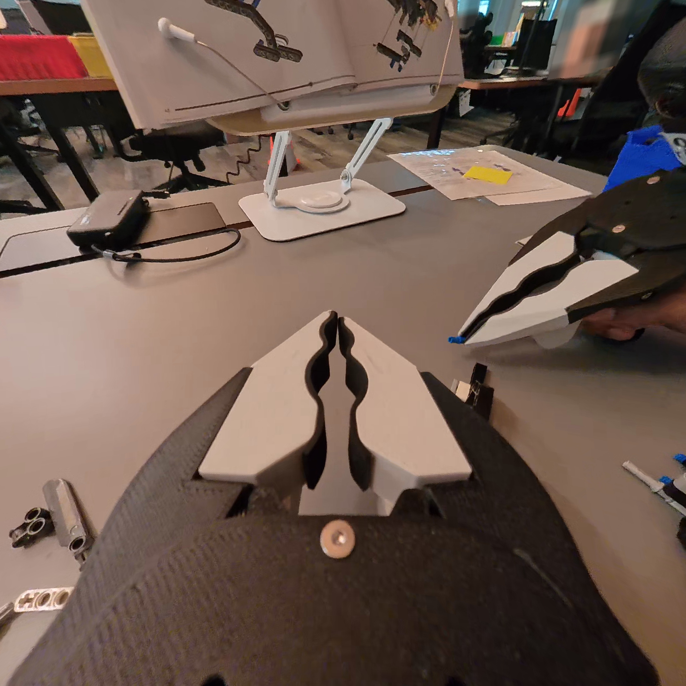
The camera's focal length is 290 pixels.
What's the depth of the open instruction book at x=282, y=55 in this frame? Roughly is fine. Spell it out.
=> Twenty-four centimetres.
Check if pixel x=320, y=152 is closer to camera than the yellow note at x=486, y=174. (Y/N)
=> N.
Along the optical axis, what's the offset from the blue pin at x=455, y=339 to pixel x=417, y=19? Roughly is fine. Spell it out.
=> Eight centimetres.
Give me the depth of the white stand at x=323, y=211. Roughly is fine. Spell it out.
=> Forty-two centimetres.
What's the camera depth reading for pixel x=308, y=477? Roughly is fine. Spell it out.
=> Seven centimetres.
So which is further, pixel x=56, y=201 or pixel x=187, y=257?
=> Pixel x=56, y=201.
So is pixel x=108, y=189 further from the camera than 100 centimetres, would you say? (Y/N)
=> Y.
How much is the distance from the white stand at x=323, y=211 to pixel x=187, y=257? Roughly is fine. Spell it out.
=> Twenty centimetres.
